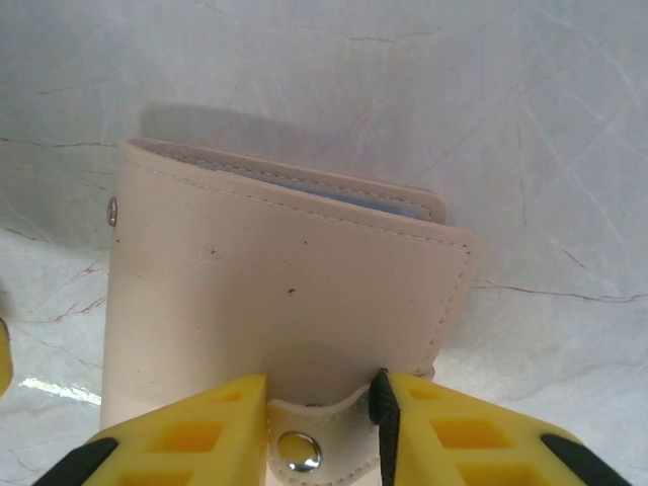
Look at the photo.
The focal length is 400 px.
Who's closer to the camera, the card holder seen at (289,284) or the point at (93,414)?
the card holder seen at (289,284)
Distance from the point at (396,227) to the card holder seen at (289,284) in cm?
2.4 cm
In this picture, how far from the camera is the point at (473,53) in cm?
8.1 cm
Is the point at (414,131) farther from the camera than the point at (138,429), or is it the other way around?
the point at (414,131)
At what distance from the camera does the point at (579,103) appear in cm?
8.3 cm
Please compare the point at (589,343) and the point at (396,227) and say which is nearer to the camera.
the point at (396,227)
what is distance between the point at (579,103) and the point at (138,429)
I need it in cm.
10.5 cm
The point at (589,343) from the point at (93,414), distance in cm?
14.0 cm
